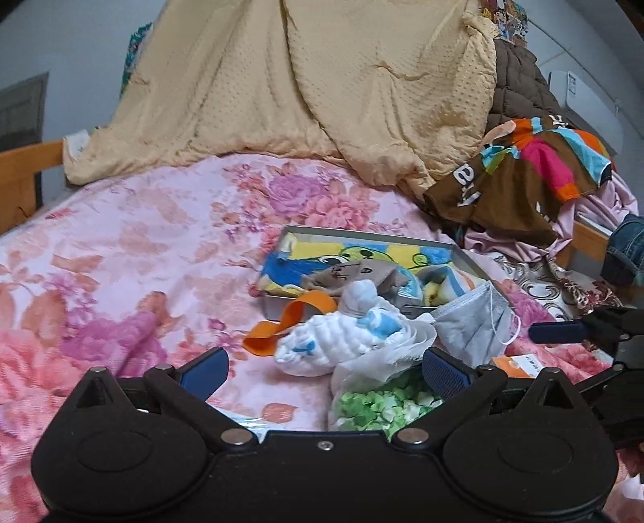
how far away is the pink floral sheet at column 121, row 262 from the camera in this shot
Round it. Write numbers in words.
Twenty-nine centimetres.
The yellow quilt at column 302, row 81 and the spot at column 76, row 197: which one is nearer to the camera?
The spot at column 76, row 197.
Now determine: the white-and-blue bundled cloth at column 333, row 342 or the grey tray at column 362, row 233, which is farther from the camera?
The grey tray.
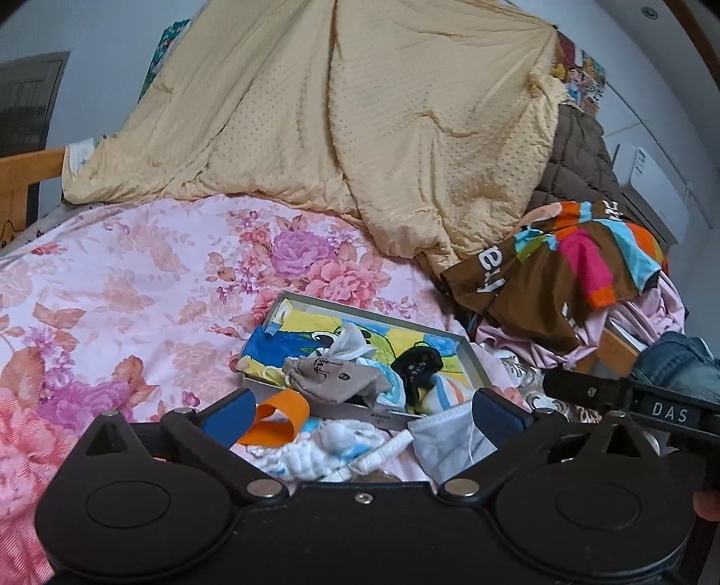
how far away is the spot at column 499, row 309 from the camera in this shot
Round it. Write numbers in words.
Sixty-two centimetres.
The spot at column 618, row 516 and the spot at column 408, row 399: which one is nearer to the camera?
The spot at column 618, row 516.
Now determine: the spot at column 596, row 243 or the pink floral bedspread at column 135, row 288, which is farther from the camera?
The spot at column 596, row 243.
